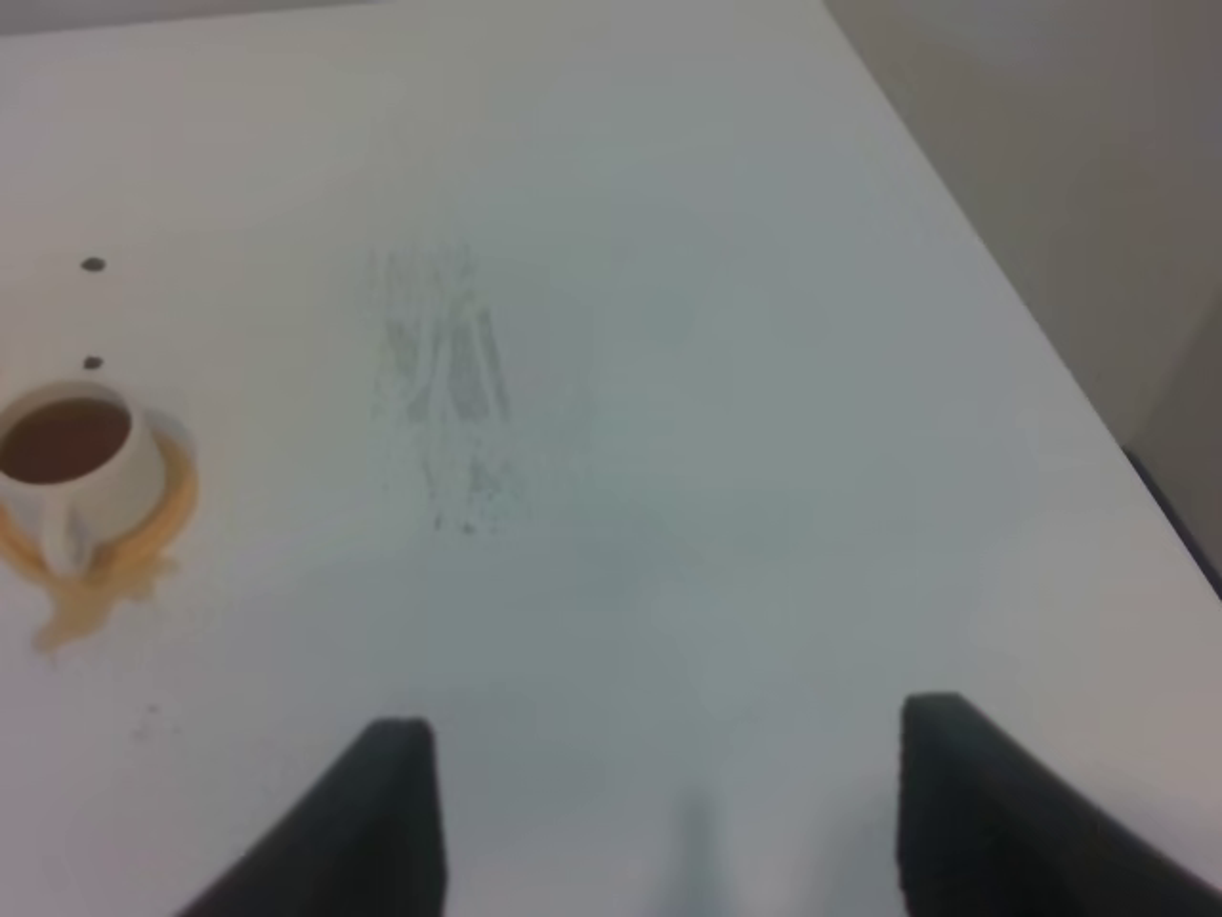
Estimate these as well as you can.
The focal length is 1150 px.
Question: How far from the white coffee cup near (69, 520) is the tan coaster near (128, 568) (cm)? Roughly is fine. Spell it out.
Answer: Three centimetres

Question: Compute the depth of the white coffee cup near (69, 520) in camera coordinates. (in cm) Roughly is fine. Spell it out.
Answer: Thirty-eight centimetres

